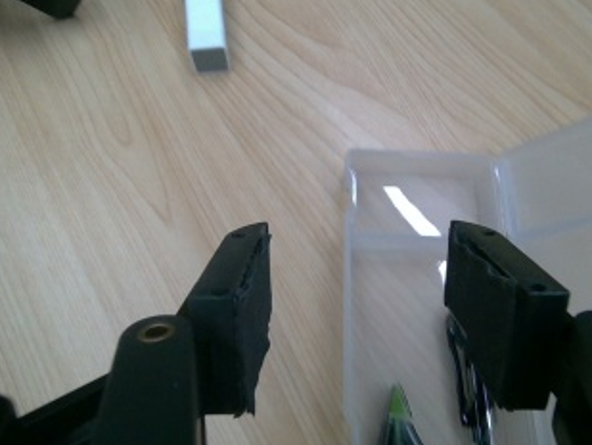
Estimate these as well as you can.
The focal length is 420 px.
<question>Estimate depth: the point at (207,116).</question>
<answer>~0.223 m.</answer>
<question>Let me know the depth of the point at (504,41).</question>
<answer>~0.243 m.</answer>
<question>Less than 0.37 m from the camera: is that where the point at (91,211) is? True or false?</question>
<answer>True.</answer>
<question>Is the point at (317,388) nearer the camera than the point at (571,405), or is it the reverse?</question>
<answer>The point at (571,405).</answer>
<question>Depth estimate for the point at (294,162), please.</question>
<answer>~0.213 m.</answer>
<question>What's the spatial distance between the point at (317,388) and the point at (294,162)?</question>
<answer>~0.108 m.</answer>
